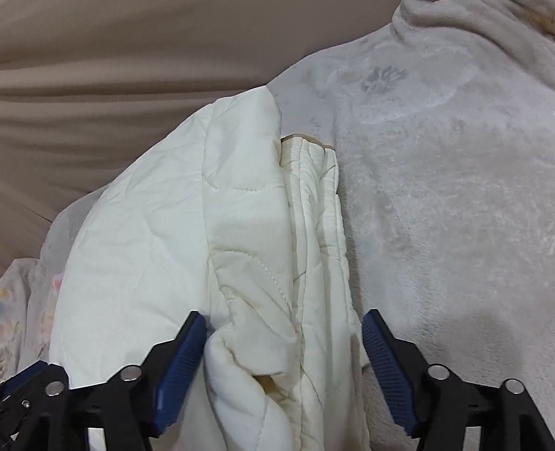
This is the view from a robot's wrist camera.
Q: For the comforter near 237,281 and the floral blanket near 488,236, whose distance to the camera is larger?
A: floral blanket
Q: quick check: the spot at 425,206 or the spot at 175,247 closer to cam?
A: spot at 175,247
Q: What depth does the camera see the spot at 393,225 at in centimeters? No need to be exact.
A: 18
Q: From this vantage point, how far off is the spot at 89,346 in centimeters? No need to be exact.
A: 13
